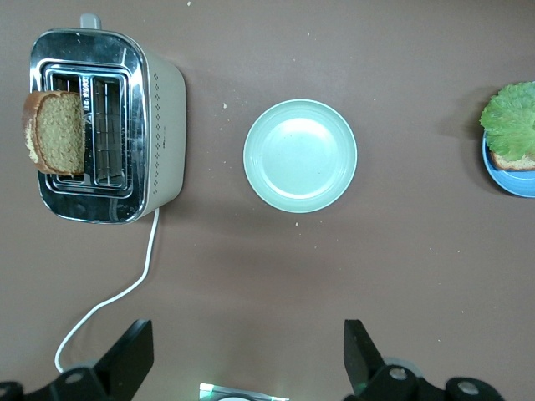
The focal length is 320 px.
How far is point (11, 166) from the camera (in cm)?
62.3
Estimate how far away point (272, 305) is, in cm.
65.8
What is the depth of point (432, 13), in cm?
53.3
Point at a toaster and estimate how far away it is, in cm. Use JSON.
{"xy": [160, 125], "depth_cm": 45.5}
